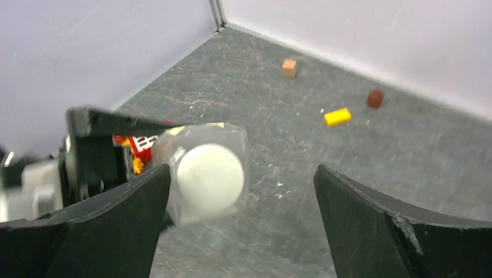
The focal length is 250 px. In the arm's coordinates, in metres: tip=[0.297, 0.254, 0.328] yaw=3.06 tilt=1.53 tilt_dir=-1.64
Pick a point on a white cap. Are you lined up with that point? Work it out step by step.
White cap: at (209, 176)
Going straight down, the gripper lands at: (242, 167)
Offset right in the image ~ -0.017 m
Offset up in the image ~ -0.008 m
Image right, in the arm's axes = (cos(yaw), sin(yaw)) = (cos(3.06), sin(3.06)) = (-0.997, 0.082)
Image up, in the arm's axes = (-sin(yaw), cos(yaw)) = (-0.082, -0.997)
Move = offset right * image right + offset up * image up = -0.017 * (-0.997, 0.082) + (-0.008) * (-0.082, -0.997) = (0.018, 0.007) m
New position = tip + move = (0.297, 0.254) + (0.018, 0.007) = (0.315, 0.261) m
Length of the move = sqrt(0.018**2 + 0.007**2) = 0.019 m
Lined up (within 0.02 m)? 0.019 < 0.02, so yes
